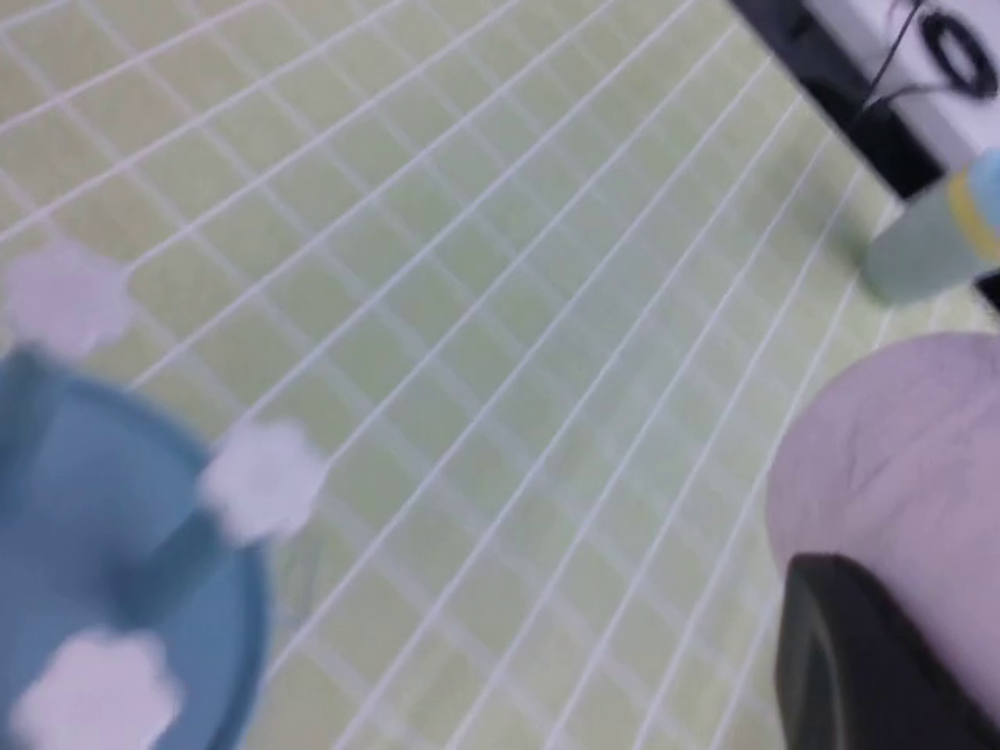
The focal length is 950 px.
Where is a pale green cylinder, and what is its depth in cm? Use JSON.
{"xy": [921, 242], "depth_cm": 64.7}
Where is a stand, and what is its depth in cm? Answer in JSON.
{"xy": [92, 594], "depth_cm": 31.0}
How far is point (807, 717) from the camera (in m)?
0.110
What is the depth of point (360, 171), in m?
0.469
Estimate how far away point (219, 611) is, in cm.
32.8
